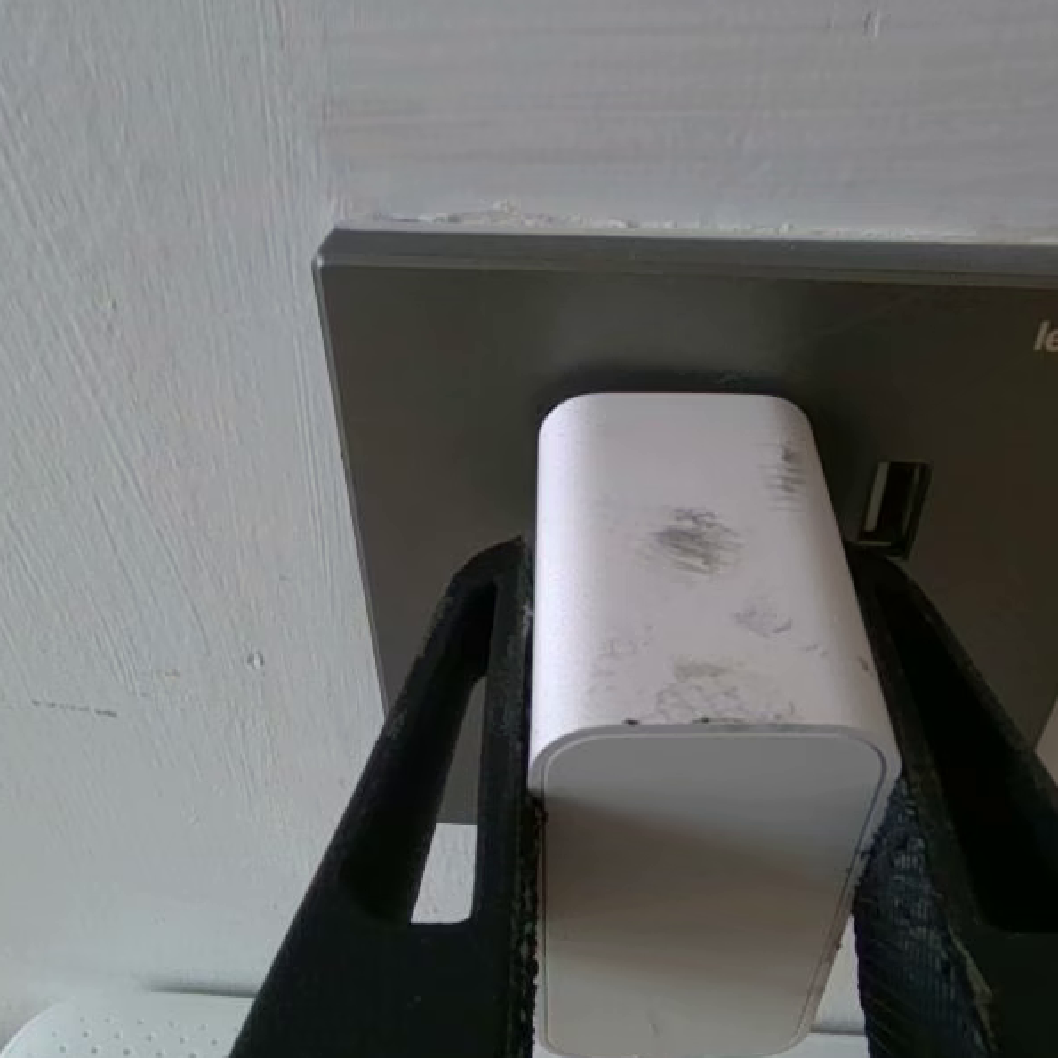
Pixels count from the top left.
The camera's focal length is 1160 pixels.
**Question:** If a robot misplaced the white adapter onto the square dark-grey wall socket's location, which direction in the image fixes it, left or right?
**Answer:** Left

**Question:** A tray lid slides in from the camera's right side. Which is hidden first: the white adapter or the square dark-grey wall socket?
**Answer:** The square dark-grey wall socket

